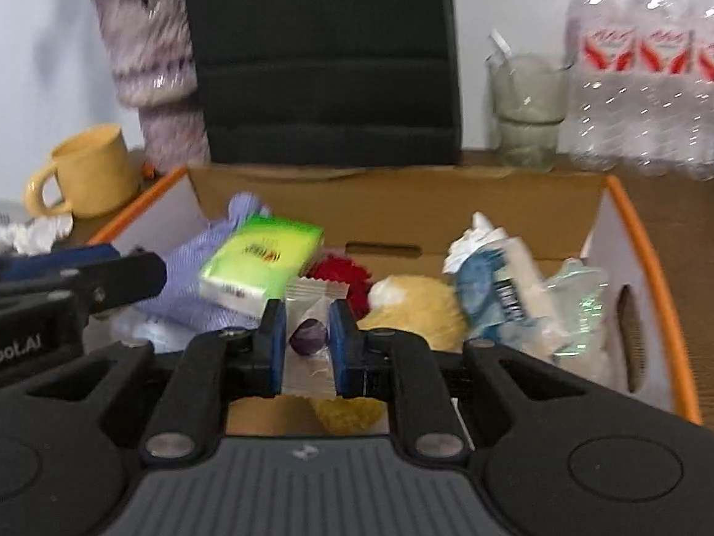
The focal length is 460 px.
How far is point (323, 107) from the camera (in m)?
0.413
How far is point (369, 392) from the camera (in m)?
0.093
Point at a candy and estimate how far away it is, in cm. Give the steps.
Pixel: (309, 335)
Edges: (295, 352), (323, 325)
Size in pixels = √((323 - 295)² + (352 - 325)²) = 39 px
Actual size ≈ 1.1 cm
Distance from the camera = focal length · actual size / size in pixels = 460 · 1.1 / 39 = 13.0 cm
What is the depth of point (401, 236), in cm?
32.9
